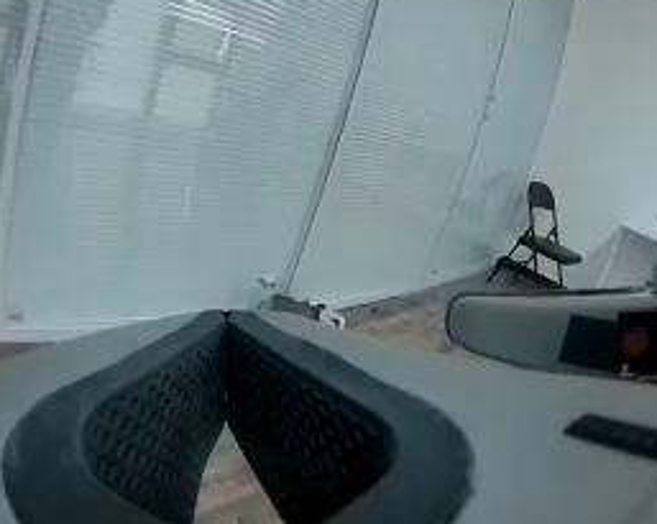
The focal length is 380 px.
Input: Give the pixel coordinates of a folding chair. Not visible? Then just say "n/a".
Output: 538,231
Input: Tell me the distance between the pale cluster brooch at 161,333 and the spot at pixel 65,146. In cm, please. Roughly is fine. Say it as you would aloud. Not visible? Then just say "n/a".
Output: n/a
